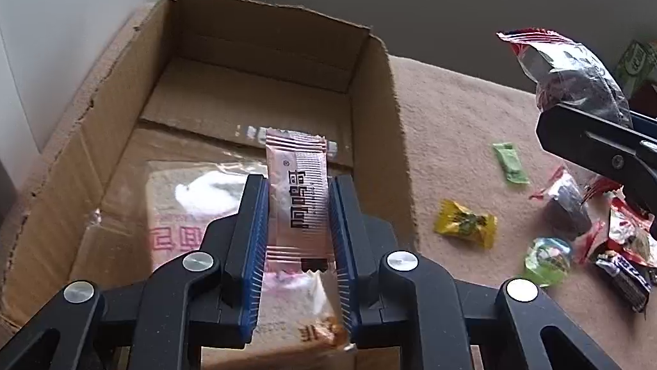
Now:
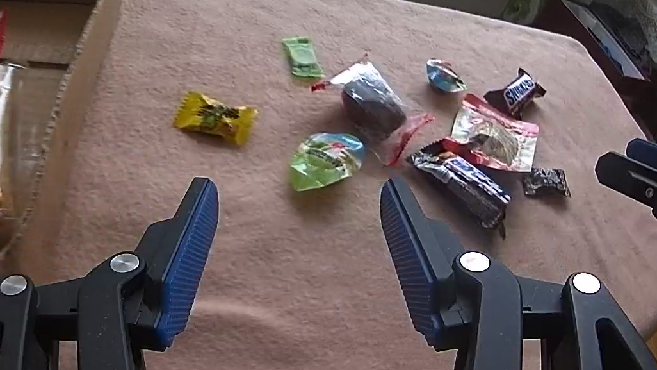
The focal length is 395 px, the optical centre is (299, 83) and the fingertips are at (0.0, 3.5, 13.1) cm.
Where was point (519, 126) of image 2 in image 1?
[648, 225]
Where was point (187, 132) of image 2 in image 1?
[446, 237]
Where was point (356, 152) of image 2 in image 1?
[567, 254]
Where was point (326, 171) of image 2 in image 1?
[552, 272]
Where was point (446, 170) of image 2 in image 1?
[614, 266]
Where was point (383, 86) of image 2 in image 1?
[580, 198]
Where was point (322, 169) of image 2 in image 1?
[550, 270]
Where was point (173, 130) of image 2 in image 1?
[434, 235]
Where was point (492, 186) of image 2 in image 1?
[641, 279]
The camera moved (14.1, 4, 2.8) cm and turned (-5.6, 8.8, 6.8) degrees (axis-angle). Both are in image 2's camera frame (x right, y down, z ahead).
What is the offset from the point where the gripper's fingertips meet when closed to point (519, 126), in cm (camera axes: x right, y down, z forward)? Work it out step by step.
Match in image 1: (648, 225)
Lens distortion: too large to triangulate
Estimated depth ≈ 31.1 cm
Right of the camera ≈ 19.6 cm
Down from the camera ≈ 3.8 cm
From the fingertips = (right, down, depth) − fingertips = (19.6, 3.8, 31.1) − (0.0, 3.5, 13.1) = (19.6, 0.3, 18.0) cm
If I closed now, would that point be between the fingertips? no
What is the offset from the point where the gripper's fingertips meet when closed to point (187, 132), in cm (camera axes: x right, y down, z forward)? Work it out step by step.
Match in image 1: (446, 237)
Lens distortion: too large to triangulate
Estimated depth ≈ 23.7 cm
Right of the camera ≈ -6.9 cm
Down from the camera ≈ 3.0 cm
From the fingertips = (right, down, depth) − fingertips = (-6.9, 3.0, 23.7) − (0.0, 3.5, 13.1) = (-6.9, -0.5, 10.6) cm
If I closed now, would that point be between the fingertips? no
